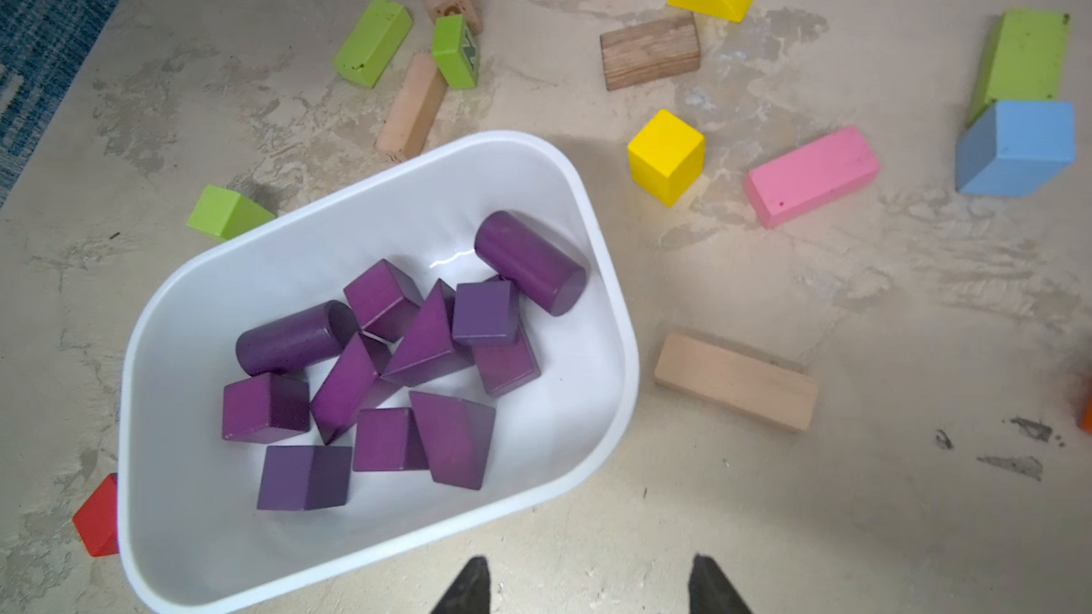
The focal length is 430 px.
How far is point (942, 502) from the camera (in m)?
0.195
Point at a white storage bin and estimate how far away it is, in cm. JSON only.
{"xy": [213, 554], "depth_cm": 21.6}
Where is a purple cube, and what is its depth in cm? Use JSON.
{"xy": [305, 473], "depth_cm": 22.4}
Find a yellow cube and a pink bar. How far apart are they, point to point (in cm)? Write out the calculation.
Yellow cube: at (667, 147), depth ≈ 23.2 cm
Pink bar: at (826, 168), depth ≈ 22.8 cm
Gap in the image plane ≈ 8.6 cm
Depth gap = 23.2 - 22.8 = 0.4 cm
Distance = √(gap in the image plane² + depth gap²) = √(8.6² + 0.4²) = 8.6 cm
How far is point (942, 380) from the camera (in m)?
0.208
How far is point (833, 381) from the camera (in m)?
0.216
